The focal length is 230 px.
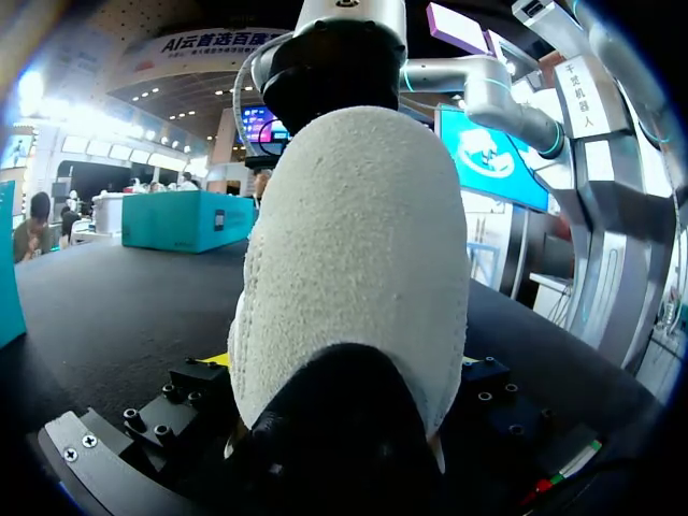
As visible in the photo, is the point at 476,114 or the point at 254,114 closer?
the point at 476,114

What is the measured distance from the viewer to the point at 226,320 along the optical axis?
0.189m

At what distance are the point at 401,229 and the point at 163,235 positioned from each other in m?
0.565

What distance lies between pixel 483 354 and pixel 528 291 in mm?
2130

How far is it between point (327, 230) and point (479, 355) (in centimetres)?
19.8

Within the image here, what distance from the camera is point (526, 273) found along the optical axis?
1.562 metres

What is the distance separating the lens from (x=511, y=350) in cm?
17.2

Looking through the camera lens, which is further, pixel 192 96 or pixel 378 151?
pixel 192 96

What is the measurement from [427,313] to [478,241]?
3.991m

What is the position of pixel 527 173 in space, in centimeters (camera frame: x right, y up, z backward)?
(149.1, 72.2, -127.6)

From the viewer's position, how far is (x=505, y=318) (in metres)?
0.258

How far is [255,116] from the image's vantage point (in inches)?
228.46

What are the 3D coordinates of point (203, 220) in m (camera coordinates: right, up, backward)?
(-0.309, 0.094, -0.434)

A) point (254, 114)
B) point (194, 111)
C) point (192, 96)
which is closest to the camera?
point (192, 96)

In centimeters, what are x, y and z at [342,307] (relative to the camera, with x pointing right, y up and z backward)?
(0.0, -1.0, -5.0)

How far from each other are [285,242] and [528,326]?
0.337m

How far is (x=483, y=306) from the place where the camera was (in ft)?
0.991

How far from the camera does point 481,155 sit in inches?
52.10

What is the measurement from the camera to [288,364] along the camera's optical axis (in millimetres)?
49

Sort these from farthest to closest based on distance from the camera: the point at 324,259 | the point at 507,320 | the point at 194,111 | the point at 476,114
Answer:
the point at 194,111 → the point at 476,114 → the point at 507,320 → the point at 324,259

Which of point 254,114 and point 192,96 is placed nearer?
point 192,96

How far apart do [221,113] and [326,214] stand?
7.773m

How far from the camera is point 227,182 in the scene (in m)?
5.047
